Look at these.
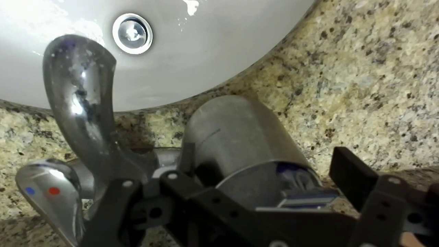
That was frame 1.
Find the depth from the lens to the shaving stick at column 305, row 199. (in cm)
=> 15.8 centimetres
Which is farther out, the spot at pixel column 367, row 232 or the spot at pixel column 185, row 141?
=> the spot at pixel column 185, row 141
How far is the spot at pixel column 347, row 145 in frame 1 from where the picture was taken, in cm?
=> 28.8 centimetres
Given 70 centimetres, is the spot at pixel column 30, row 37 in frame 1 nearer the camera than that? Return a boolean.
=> true
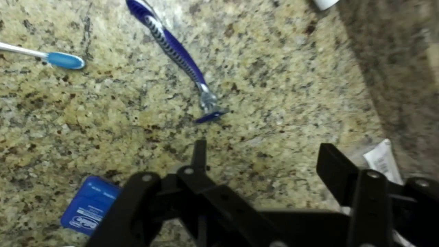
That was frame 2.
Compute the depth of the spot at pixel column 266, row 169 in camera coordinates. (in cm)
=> 29.5 centimetres
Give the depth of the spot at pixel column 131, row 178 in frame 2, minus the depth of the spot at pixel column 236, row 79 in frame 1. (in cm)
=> -13.1 centimetres
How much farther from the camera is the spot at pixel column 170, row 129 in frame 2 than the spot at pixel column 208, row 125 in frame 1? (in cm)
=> 6.7 centimetres
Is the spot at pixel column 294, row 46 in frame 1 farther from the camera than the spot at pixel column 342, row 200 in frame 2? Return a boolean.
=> true
